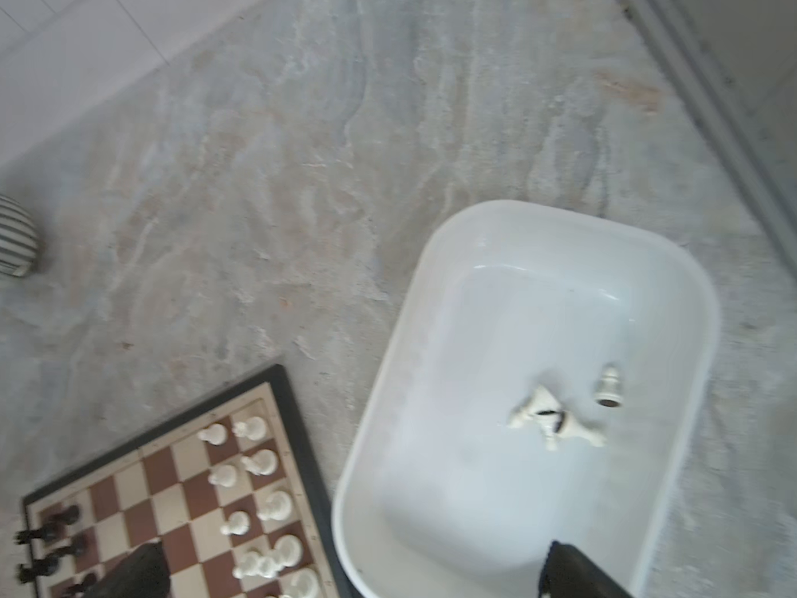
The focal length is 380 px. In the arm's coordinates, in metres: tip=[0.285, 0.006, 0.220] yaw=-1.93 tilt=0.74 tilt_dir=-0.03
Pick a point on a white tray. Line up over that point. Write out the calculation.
White tray: at (448, 482)
Where the gripper would land: (428, 483)
Gap right in the image ≈ 0.015 m
Gap up in the image ≈ 0.002 m
Image right, in the arm's axes = (cos(yaw), sin(yaw)) = (cos(-1.93), sin(-1.93)) = (-0.352, -0.936)
Image up, in the arm's axes = (-sin(yaw), cos(yaw)) = (0.936, -0.352)
Move = gap right * image right + gap up * image up = 0.015 * (-0.352, -0.936) + 0.002 * (0.936, -0.352) = (-0.003, -0.015) m
New position = tip + move = (0.285, 0.006) + (-0.003, -0.015) = (0.282, -0.009) m
Distance to move = sqrt((-0.003)^2 + (-0.015)^2) = 0.015 m
Lined up before the move (within 0.02 m)? 0.015 < 0.02, so yes
